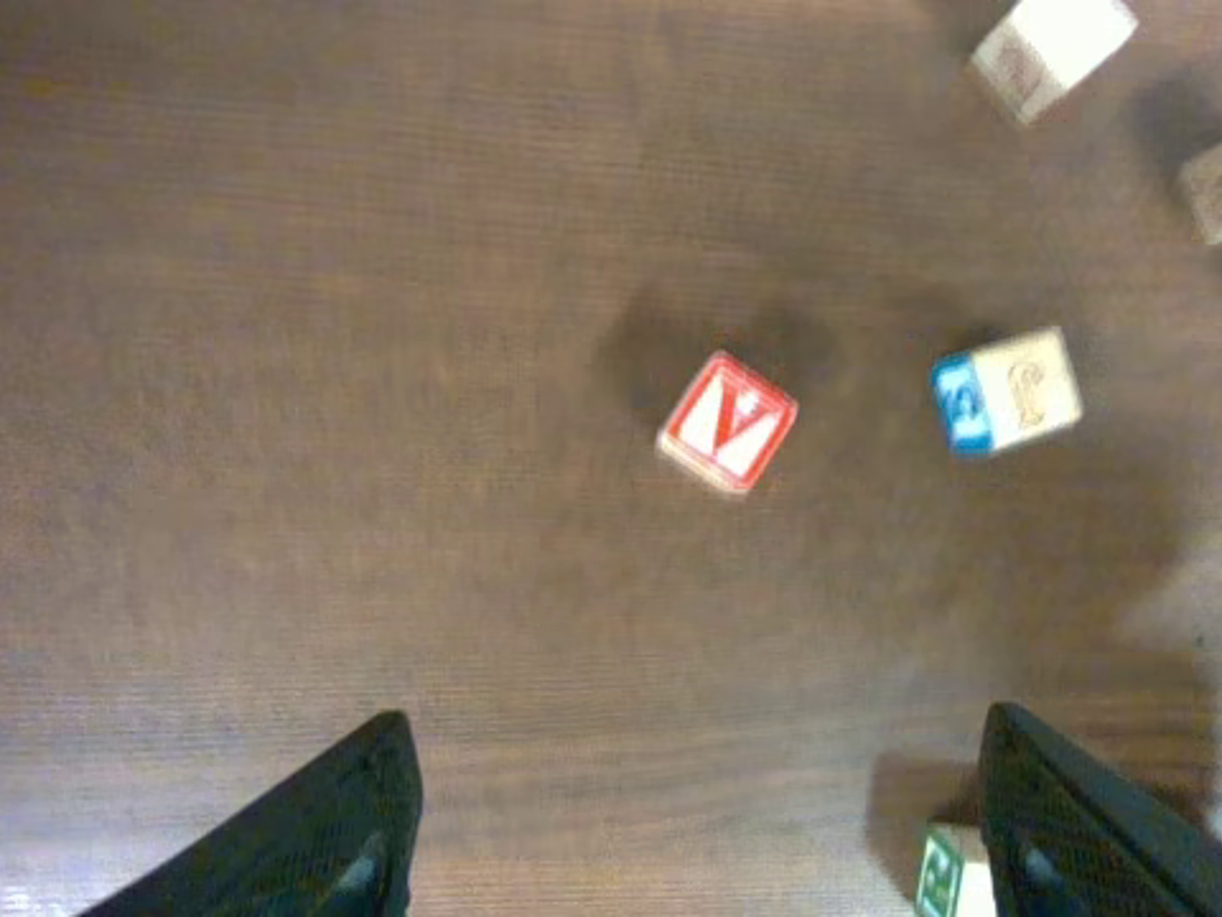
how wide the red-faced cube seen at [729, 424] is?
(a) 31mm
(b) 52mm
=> (a)
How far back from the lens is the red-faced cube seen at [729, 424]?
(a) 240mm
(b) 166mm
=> (a)
